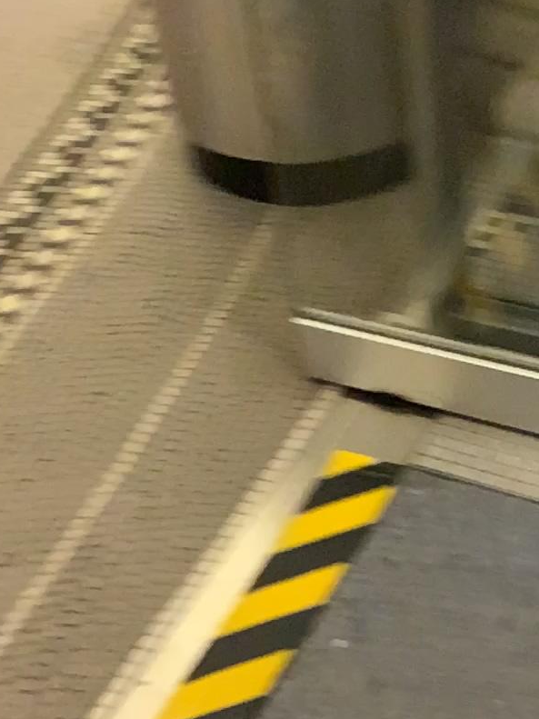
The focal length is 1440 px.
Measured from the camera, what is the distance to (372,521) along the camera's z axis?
1.85m

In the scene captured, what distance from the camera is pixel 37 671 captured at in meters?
1.74

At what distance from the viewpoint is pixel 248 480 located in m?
1.95

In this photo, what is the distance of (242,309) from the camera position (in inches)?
88.1

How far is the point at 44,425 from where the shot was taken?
208 centimetres

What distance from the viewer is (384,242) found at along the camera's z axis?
234cm

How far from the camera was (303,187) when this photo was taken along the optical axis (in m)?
2.47

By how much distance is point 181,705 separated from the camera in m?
1.67
